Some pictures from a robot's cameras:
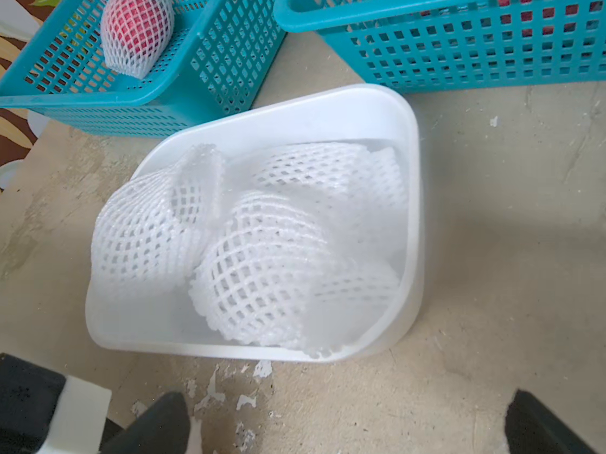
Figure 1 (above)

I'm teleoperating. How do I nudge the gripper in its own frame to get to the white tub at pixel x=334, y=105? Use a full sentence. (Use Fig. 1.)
The hand-frame displacement from the fingertips to the white tub at pixel x=334, y=105 is 0.4 in left, 1.3 in up and 7.7 in forward.

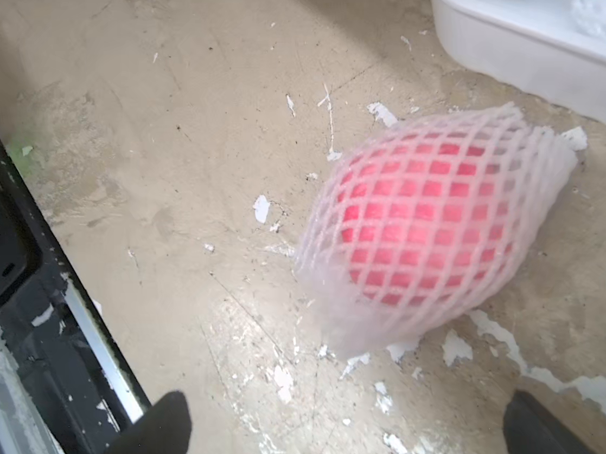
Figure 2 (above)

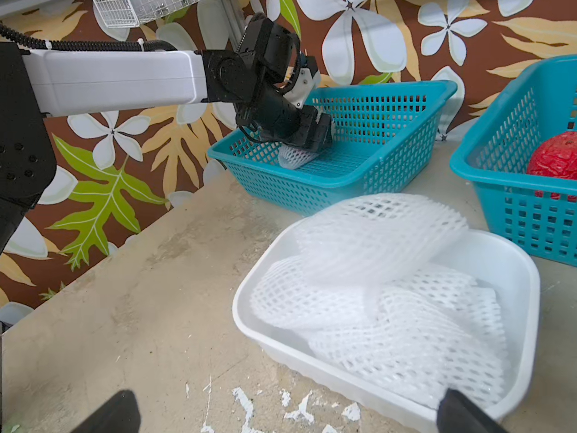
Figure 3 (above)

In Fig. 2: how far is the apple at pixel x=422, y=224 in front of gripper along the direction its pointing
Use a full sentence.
Depth-wise, along the approach, the apple at pixel x=422, y=224 lies in front of the fingers by 2.3 in.

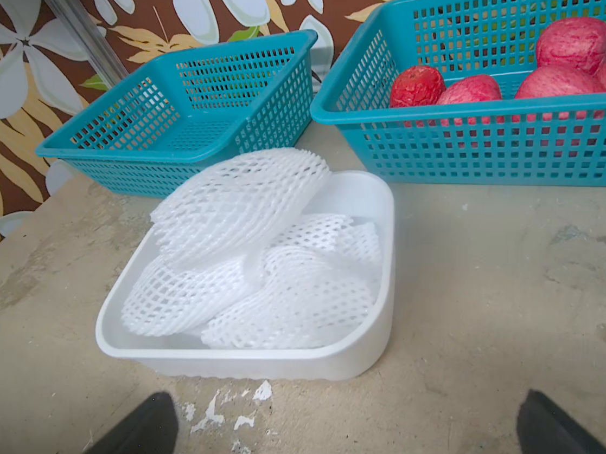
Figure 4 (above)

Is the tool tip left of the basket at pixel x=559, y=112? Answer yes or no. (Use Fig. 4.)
yes

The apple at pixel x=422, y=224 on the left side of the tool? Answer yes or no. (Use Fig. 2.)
no

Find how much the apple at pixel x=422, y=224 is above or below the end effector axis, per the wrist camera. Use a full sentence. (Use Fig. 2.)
Viewed through the wrist-mounted camera, the apple at pixel x=422, y=224 is displaced vertically from the gripper's boresight by 0.8 in up.

